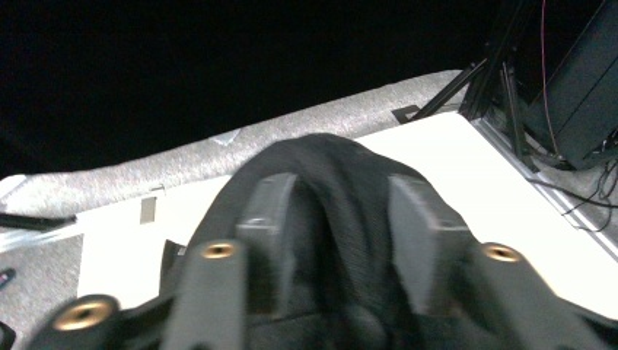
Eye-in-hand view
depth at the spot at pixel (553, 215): 0.40 m
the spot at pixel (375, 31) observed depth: 1.10 m
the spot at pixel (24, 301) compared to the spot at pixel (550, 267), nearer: The spot at pixel (550, 267)
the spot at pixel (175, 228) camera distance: 0.43 m
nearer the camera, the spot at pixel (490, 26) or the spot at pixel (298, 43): The spot at pixel (298, 43)
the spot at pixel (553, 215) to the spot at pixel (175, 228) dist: 0.50 m
